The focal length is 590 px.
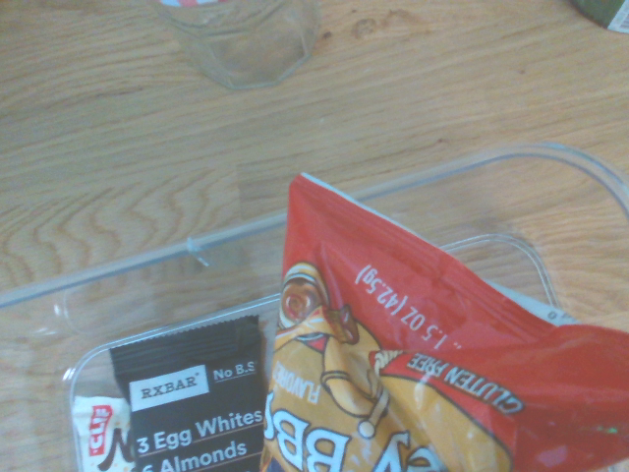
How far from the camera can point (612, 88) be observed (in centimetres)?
27.7

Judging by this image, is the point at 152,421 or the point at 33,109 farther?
the point at 33,109

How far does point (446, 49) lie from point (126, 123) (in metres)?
0.163

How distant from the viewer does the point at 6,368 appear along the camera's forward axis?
0.285 metres

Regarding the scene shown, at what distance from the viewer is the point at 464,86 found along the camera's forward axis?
28.6 cm

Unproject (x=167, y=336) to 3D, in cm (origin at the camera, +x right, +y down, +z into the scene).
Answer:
(-6.3, 4.5, 25.5)

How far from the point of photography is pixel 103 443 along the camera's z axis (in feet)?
0.849

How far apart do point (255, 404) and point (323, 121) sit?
0.445ft

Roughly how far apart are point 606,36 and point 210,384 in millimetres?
241

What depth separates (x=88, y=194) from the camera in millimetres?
298

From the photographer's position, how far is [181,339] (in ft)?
0.838

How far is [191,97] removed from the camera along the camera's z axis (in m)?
0.302

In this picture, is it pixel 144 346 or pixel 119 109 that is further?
pixel 119 109

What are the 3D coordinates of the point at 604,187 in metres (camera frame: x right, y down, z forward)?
(0.128, -0.019, 0.267)

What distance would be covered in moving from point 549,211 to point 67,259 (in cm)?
22.8

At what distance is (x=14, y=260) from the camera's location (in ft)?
0.967

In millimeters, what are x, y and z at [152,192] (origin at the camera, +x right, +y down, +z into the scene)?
(-80, -19, 293)

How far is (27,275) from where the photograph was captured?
29.2 cm

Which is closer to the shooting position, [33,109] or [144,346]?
[144,346]

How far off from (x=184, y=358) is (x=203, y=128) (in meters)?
0.114

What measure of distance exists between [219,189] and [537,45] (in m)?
0.167
